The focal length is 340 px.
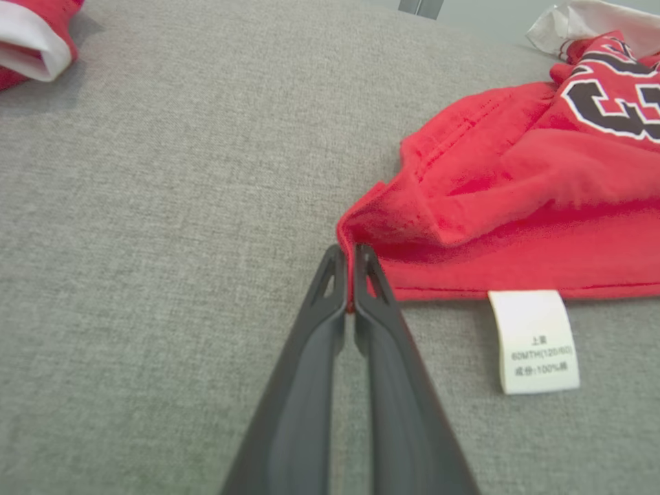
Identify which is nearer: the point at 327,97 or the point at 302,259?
the point at 302,259

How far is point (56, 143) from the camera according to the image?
0.132 metres

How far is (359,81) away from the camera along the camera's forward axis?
19.3 cm

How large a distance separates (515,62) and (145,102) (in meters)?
0.272

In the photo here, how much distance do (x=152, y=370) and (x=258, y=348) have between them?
30 millimetres

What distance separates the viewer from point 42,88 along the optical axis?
149mm

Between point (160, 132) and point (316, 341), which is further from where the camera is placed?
point (160, 132)

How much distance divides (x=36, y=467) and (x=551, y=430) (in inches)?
5.84

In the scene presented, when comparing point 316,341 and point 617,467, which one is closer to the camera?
point 316,341

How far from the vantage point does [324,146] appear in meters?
0.155

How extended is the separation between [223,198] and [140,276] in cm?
4.1

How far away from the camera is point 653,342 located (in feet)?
0.418

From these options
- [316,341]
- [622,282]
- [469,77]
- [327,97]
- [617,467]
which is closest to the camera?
[316,341]

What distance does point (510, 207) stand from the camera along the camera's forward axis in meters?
0.136

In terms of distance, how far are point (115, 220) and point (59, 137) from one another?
0.052m

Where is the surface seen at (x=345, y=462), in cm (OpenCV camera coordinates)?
(0.4, 6.0, 9.4)

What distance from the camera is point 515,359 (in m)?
0.106

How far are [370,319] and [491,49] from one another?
0.293 meters

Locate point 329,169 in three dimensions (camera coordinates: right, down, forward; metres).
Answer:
(0.000, -0.035, 0.148)

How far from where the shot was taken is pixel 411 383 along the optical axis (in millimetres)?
63

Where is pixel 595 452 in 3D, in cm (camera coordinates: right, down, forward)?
(8.7, 6.8, 10.5)

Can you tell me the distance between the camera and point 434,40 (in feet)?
0.835

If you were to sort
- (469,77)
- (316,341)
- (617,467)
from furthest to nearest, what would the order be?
(469,77), (617,467), (316,341)
